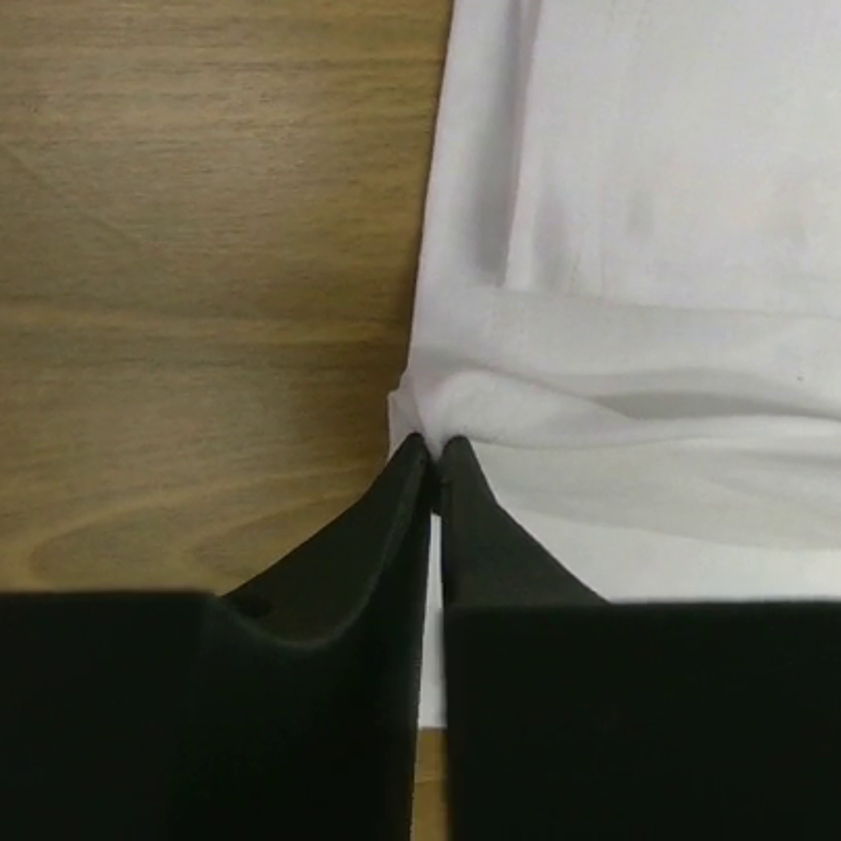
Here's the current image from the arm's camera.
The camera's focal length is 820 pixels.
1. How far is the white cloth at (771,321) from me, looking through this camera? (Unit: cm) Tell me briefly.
The camera is 16.9 cm from the white cloth.
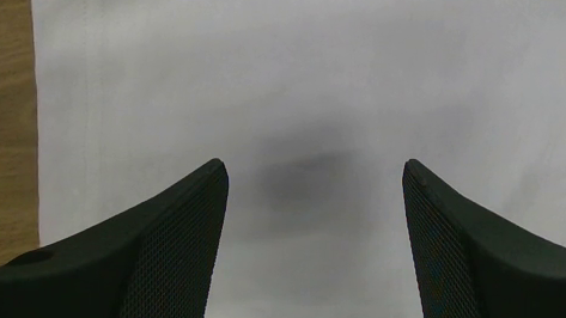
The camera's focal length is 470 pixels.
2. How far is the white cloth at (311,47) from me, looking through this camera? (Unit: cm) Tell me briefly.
The camera is 17.8 cm from the white cloth at (311,47).
